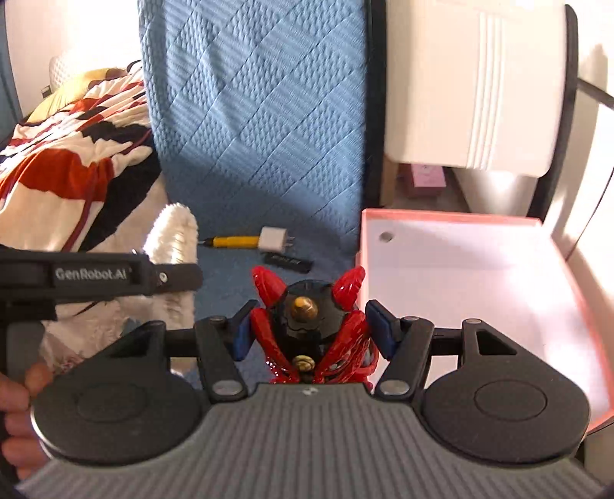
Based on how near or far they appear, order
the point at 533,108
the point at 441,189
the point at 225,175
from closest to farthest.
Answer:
the point at 533,108
the point at 225,175
the point at 441,189

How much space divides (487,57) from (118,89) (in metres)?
1.131

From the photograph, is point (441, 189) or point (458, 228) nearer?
point (458, 228)

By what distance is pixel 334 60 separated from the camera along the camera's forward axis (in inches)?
11.13

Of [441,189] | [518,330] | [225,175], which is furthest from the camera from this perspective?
[441,189]

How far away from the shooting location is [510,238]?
0.348m

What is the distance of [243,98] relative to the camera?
0.341m

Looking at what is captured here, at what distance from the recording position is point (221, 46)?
0.296 meters

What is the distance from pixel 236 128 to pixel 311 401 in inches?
15.41

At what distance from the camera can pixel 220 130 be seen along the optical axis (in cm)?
37.9

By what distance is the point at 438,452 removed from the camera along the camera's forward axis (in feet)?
0.121

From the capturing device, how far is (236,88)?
1.092 feet

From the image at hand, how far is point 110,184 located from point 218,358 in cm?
46.5

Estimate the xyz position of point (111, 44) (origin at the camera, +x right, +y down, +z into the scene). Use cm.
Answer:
(-98.2, -97.2, 85.3)

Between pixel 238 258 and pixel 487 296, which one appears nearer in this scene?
pixel 487 296

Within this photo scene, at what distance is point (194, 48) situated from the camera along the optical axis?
29.9cm

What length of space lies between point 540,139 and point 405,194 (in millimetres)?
854

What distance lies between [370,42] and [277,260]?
0.341 m

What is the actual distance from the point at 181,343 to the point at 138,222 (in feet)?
1.454

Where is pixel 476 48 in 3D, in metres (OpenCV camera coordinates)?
(0.192, -0.227, 0.229)

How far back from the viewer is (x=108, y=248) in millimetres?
372

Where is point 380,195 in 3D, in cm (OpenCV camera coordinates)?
(9.5, -6.7, 38.1)

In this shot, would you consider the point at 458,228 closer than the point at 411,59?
No
